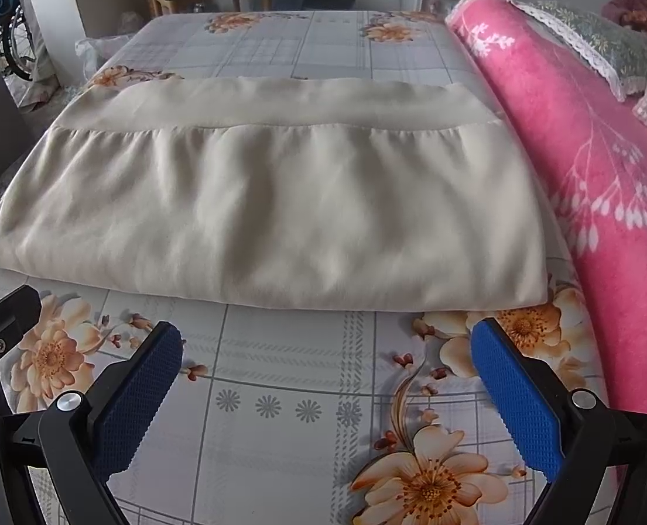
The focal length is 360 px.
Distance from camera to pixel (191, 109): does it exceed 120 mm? Yes
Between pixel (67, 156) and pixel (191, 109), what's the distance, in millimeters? 139 mm
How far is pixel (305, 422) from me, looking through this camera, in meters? 0.200 m
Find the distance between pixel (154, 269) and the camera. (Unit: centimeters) 21.9 cm
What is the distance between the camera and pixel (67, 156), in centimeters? 27.9 cm
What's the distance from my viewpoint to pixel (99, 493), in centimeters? 4.2 cm
